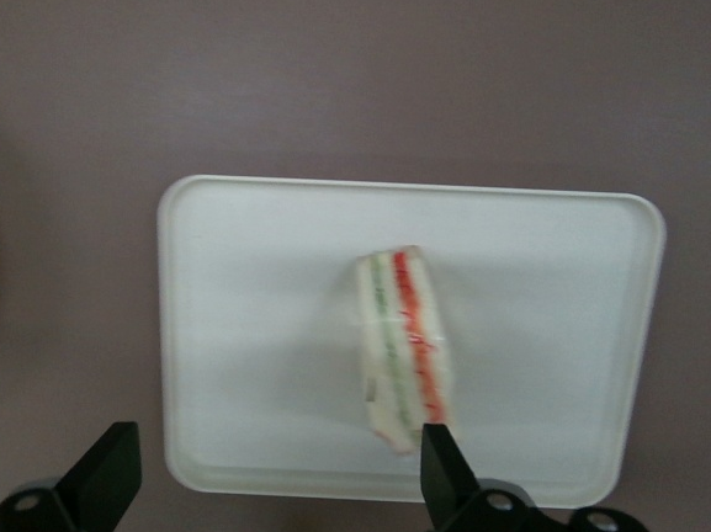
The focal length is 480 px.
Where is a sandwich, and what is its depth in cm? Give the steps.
Position in the image: (403, 344)
Edge pixels: (389, 250), (417, 448)
Span in the image = √((417 - 389)² + (448 - 250)²) = 200 px
True span ≈ 14.4 cm
Depth = focal length · true span / span in the image = 480 · 14.4 / 200 = 34.6 cm
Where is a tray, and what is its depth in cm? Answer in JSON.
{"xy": [255, 319], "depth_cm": 38.5}
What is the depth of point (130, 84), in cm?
35.2
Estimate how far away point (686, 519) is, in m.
0.413
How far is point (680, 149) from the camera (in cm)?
35.1
